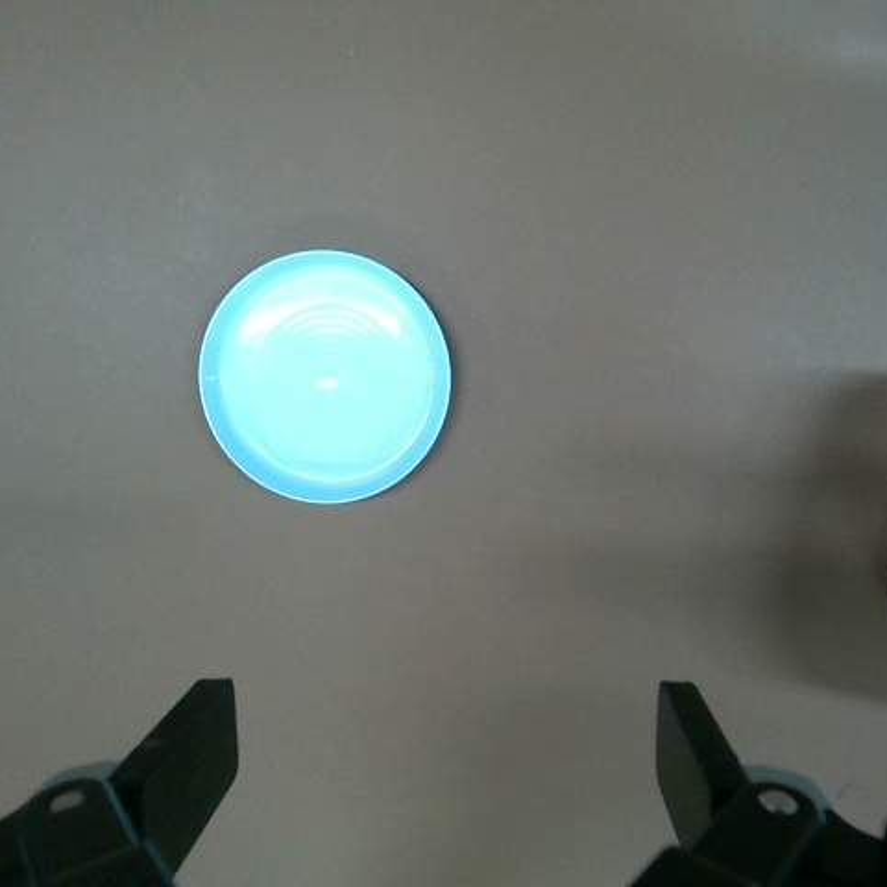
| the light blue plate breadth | 18.5 centimetres |
